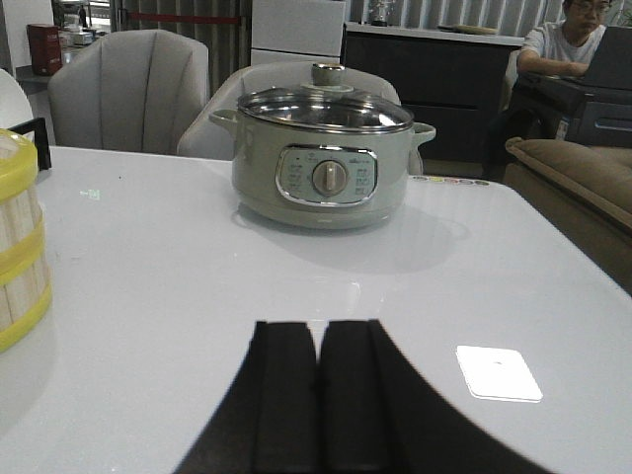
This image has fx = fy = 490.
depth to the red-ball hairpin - no red-ball hairpin in view
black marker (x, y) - no black marker in view
